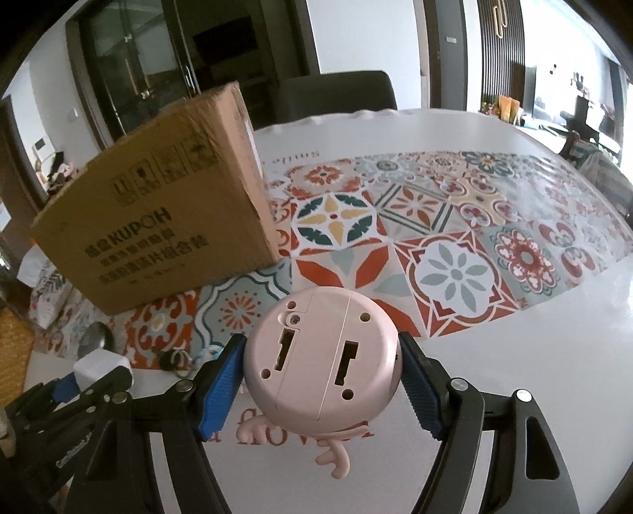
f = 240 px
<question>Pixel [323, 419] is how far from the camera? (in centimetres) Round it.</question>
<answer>8</answer>
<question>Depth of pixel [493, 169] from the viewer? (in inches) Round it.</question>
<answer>11</answer>
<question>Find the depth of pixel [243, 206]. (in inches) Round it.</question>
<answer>6</answer>
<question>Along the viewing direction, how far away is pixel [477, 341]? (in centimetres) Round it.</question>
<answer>14</answer>
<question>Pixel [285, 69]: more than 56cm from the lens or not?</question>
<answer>Yes</answer>
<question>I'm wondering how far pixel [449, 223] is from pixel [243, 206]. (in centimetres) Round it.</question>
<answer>20</answer>
